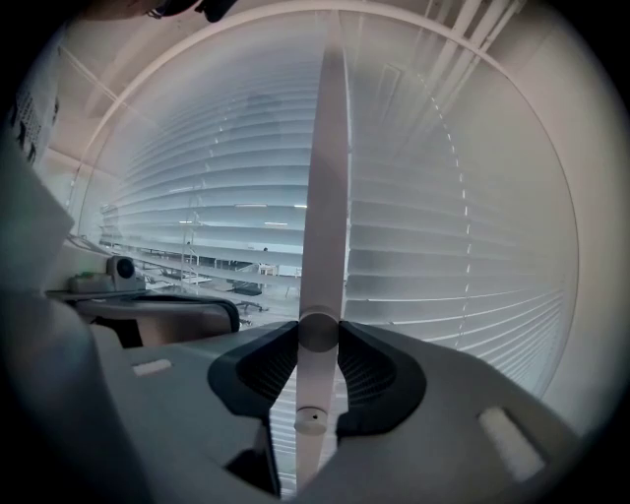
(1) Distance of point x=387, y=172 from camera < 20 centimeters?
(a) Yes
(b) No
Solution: a
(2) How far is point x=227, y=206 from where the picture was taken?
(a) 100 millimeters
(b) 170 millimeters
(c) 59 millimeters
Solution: b
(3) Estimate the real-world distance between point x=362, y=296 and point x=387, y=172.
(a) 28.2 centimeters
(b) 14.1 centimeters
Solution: b
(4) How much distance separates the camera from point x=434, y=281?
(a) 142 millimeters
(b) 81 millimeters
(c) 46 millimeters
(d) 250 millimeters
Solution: a
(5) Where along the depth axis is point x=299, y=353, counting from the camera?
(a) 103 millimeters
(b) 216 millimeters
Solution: a
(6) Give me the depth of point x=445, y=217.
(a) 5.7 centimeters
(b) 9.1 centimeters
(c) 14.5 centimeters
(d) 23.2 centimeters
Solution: c
